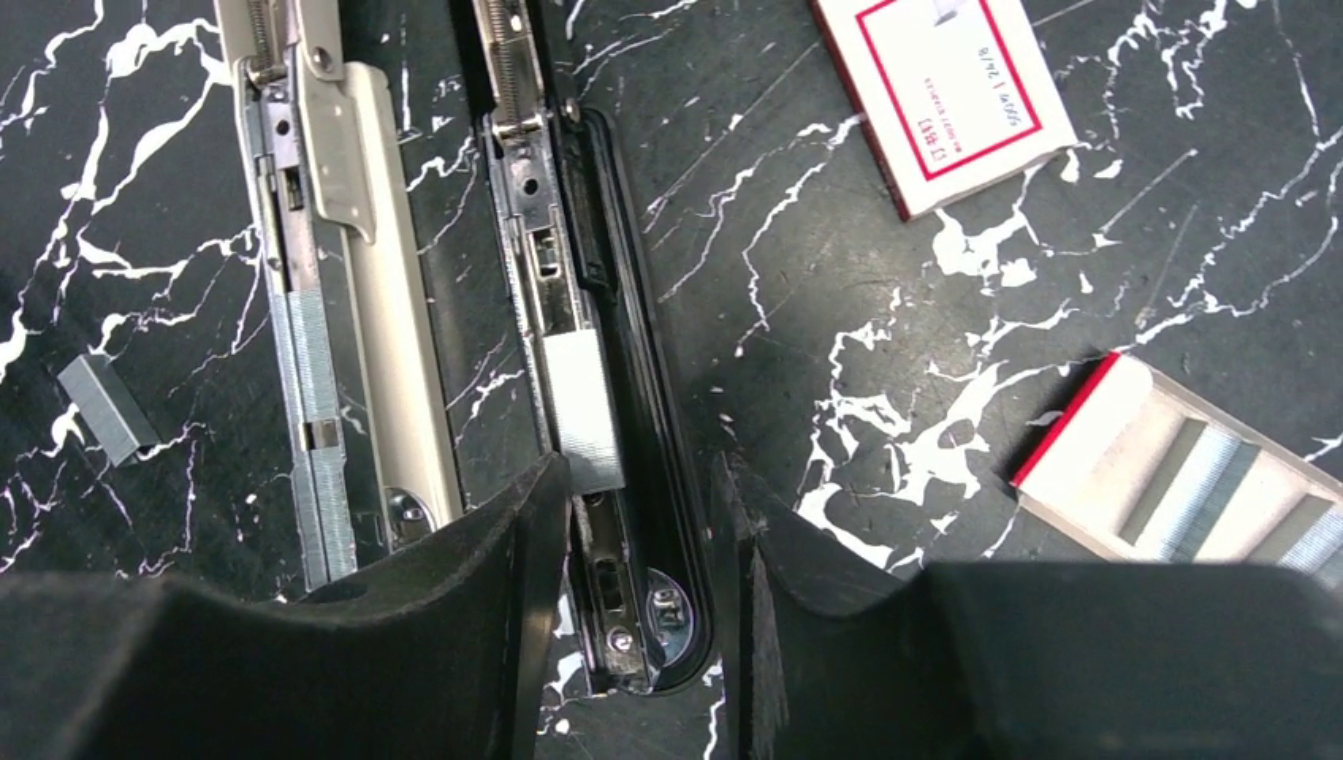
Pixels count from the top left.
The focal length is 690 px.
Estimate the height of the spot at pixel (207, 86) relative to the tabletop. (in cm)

0.0

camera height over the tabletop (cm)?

18.0

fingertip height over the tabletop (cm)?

3.7

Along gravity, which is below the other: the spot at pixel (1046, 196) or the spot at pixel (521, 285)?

spot at pixel (1046, 196)

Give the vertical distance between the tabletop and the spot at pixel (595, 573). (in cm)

2.7

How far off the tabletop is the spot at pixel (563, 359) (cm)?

3.2

